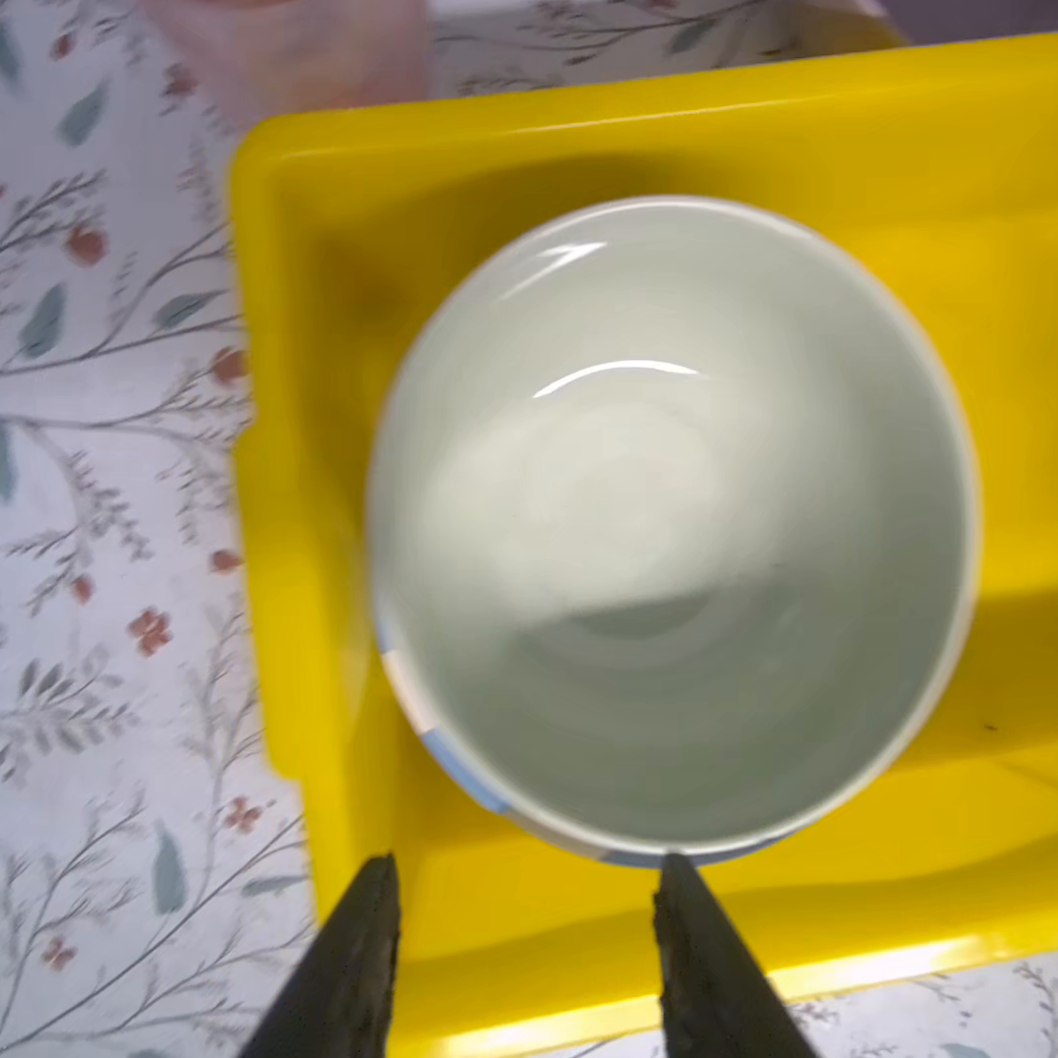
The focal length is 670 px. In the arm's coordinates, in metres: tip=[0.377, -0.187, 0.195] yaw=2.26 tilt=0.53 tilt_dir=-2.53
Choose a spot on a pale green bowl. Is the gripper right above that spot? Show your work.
Pale green bowl: at (669, 538)
Going straight down, the gripper lands at: (501, 750)
Offset right in the picture ≈ 0.061 m
Offset up in the picture ≈ 0.052 m
Picture right, in the arm's axes = (cos(yaw), sin(yaw)) = (cos(2.26), sin(2.26)) = (-0.636, 0.772)
Picture up, in the arm's axes = (-sin(yaw), cos(yaw)) = (-0.772, -0.636)
Move = offset right * picture right + offset up * picture up = 0.061 * (-0.636, 0.772) + 0.052 * (-0.772, -0.636) = (-0.079, 0.014) m
New position = tip + move = (0.377, -0.187) + (-0.079, 0.014) = (0.298, -0.173) m
Length of the move = sqrt((-0.079)^2 + 0.014^2) = 0.080 m
Lined up (within 0.02 m)? 0.080 >= 0.02, so no
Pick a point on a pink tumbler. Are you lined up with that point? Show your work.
Pink tumbler: at (292, 7)
Going straight down, the gripper lands at: (501, 750)
Offset right in the picture ≈ -0.046 m
Offset up in the picture ≈ 0.157 m
Picture right, in the arm's axes = (cos(yaw), sin(yaw)) = (cos(2.26), sin(2.26)) = (-0.636, 0.772)
Picture up, in the arm's axes = (-sin(yaw), cos(yaw)) = (-0.772, -0.636)
Move = offset right * picture right + offset up * picture up = -0.046 * (-0.636, 0.772) + 0.157 * (-0.772, -0.636) = (-0.092, -0.135) m
New position = tip + move = (0.377, -0.187) + (-0.092, -0.135) = (0.285, -0.322) m
Length of the move = sqrt((-0.092)^2 + (-0.135)^2) = 0.163 m
Lined up (within 0.02 m)? 0.163 >= 0.02, so no
